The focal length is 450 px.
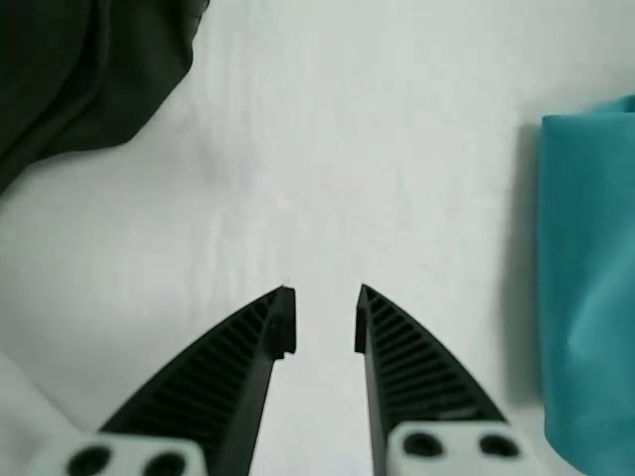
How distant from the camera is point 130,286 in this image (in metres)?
0.196

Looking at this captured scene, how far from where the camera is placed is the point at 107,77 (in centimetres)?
16.2

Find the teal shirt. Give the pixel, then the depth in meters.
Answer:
[590,277], 0.169 meters

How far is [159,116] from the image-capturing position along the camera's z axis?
7.03 inches

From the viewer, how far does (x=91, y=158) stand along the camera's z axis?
0.601ft

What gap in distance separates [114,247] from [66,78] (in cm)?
6.9

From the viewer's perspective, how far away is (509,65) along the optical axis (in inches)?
6.73

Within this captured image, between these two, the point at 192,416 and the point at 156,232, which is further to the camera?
the point at 156,232

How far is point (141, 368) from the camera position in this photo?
205mm

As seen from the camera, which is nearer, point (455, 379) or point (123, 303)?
point (455, 379)

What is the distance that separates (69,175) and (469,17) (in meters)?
0.169

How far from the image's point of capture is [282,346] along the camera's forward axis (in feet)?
0.410

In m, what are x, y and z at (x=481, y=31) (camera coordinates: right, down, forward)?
(0.062, -0.078, 0.168)

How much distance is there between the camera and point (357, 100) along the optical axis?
0.575ft

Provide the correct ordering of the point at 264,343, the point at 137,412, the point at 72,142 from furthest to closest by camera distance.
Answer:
the point at 72,142
the point at 264,343
the point at 137,412

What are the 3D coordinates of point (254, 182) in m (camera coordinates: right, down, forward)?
(-0.026, -0.023, 0.184)

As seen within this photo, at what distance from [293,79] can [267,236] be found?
64 millimetres

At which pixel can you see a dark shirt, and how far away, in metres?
(80, 69), 0.159 metres

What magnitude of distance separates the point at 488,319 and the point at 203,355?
13.7 centimetres
